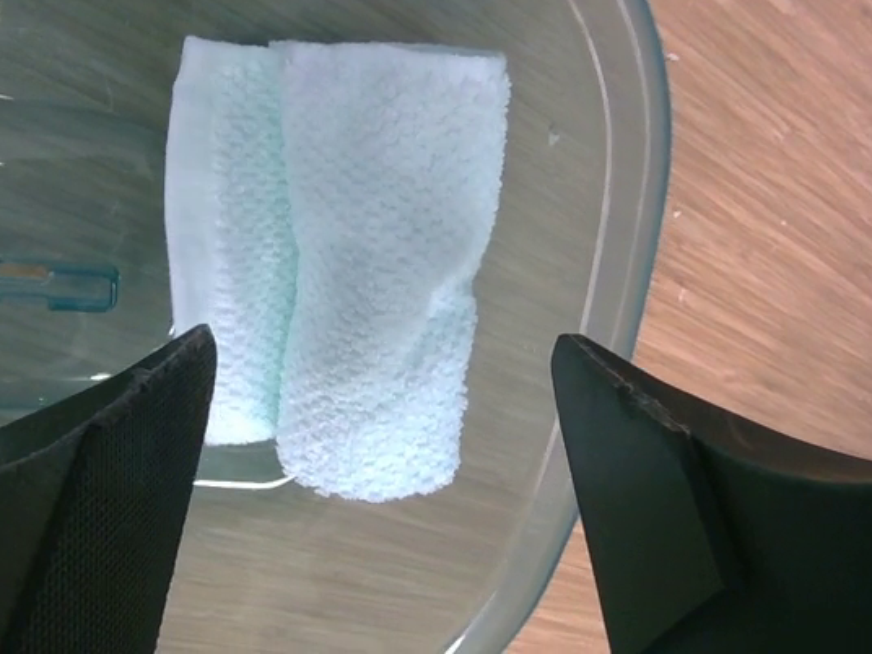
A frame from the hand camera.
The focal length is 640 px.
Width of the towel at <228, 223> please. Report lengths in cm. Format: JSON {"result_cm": 3.5}
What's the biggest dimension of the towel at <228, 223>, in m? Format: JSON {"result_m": 0.113}
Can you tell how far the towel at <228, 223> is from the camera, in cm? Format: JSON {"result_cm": 17.1}
